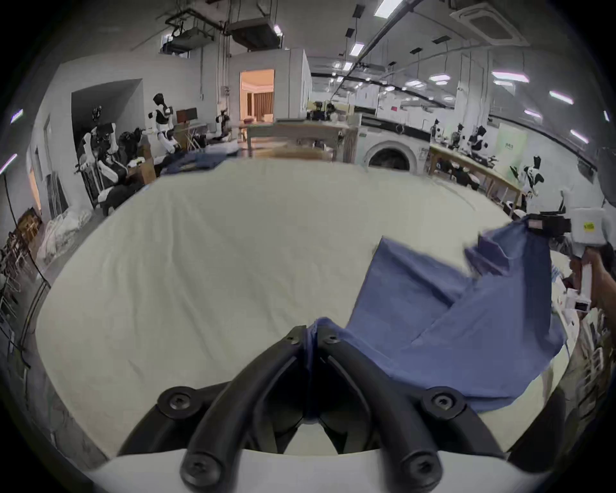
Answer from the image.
Prompt: Distance of the point at (173, 312) relative to the point at (303, 197)? Answer in mm. Tell me briefly.
Response: Taking depth into account, the point at (303, 197) and the point at (173, 312) are 416 mm apart.

Prompt: Distance of the point at (222, 107) relative to the point at (204, 198)? Answer in mm. Tell me briefly.
Response: Taking depth into account, the point at (204, 198) and the point at (222, 107) are 6079 mm apart.

Prompt: Distance of the point at (227, 237) relative to the point at (398, 301)? Answer in mm. Tell me briefly.
Response: Taking depth into account, the point at (398, 301) and the point at (227, 237) are 328 mm apart.

Prompt: What's the range from the camera to the point at (204, 198)? Answer in mm. Tell me briefly.
Response: The distance from the camera to the point at (204, 198) is 471 mm.

Prompt: I'm checking: the point at (398, 301) further than 500 mm from the camera? True or false?
Response: false

Prompt: camera to the point at (303, 197) distance pls
Answer in mm. Tell me briefly.
Response: The point at (303, 197) has a depth from the camera of 499 mm.

Prompt: What's the depth of the point at (222, 107) in this frame? Answer in mm. Tell me briefly.
Response: Along the camera's viewing axis, the point at (222, 107) is 4177 mm out.

Prompt: What distance separates the point at (405, 237) from the camera? Answer in mm. Tell me briefly.
Response: The camera is separated from the point at (405, 237) by 385 mm.

